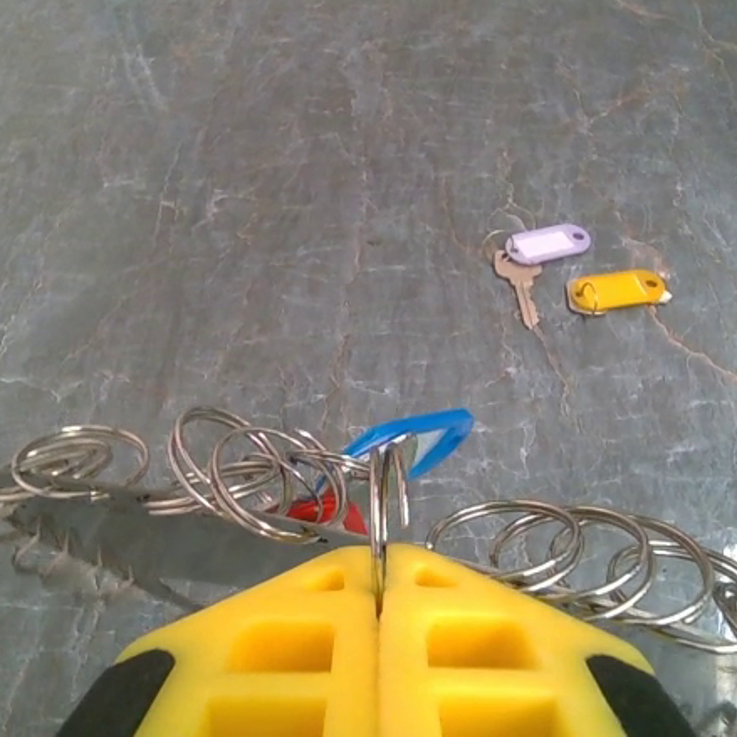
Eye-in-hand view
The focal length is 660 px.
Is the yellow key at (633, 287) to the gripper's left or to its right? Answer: right
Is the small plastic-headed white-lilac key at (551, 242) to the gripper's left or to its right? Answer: right
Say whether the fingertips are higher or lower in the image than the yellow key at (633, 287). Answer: lower
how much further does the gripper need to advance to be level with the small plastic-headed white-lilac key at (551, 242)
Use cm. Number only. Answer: 27.8
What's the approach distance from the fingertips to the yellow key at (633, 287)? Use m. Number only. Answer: 0.247
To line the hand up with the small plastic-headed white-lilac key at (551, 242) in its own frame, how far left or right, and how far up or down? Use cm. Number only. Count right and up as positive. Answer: [9.4, -3.9]
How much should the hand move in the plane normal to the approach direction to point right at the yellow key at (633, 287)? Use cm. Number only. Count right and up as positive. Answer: [13.0, -5.3]
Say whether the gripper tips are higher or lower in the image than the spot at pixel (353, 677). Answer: higher
